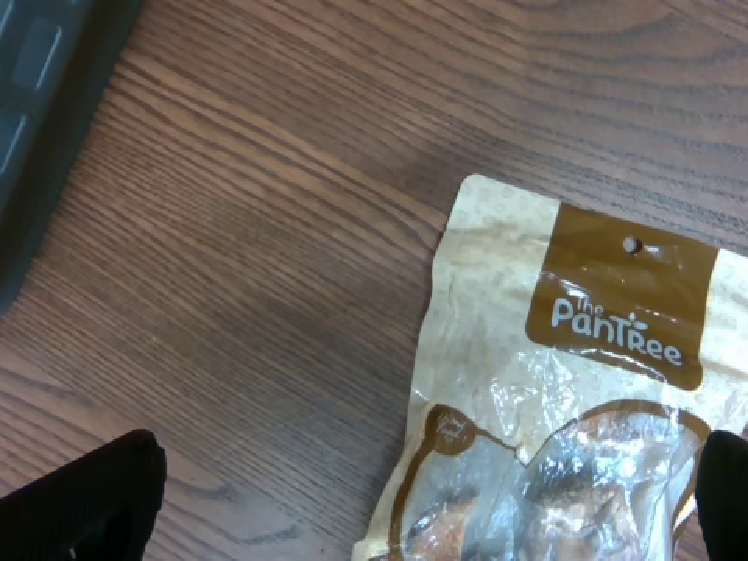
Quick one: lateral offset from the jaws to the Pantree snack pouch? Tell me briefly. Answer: Approximately 3.0 inches right.
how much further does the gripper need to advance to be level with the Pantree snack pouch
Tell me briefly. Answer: 3.8 inches forward.
